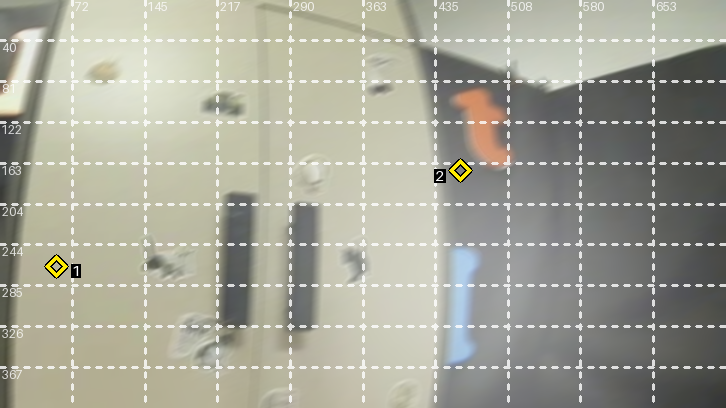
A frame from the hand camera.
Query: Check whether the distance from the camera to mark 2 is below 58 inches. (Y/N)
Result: Y
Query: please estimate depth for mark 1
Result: About 12 inches
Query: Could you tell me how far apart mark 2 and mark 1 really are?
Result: About 38 inches
